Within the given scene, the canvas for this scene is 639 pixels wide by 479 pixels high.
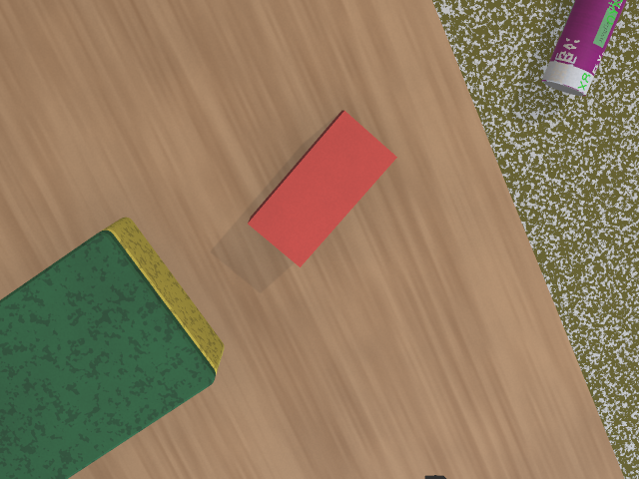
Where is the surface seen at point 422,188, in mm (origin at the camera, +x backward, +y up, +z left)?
(-299, 22, -44)

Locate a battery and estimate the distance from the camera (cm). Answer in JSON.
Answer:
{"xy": [582, 45], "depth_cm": 27.3}

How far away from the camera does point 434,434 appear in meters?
0.32

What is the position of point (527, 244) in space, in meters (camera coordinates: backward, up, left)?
(-0.305, -0.002, -0.090)

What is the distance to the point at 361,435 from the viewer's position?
0.32 metres

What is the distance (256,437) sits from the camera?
0.32 meters

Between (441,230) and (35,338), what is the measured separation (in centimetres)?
16.9

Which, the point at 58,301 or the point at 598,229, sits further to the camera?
the point at 598,229

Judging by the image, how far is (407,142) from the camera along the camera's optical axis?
0.29 meters

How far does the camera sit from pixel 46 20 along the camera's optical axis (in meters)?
0.28

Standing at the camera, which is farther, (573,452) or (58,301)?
(573,452)

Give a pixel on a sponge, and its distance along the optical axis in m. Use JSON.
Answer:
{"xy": [61, 365], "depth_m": 0.269}

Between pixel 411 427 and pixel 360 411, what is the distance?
25 millimetres

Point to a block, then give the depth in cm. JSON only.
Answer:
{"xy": [321, 189], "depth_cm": 27.9}

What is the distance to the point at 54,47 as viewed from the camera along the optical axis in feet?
0.93

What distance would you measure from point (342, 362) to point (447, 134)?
0.358 ft

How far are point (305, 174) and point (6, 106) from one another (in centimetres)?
12.6

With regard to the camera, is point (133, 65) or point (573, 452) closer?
point (133, 65)

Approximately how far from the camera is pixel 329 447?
320 millimetres

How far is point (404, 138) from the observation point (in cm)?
29.5
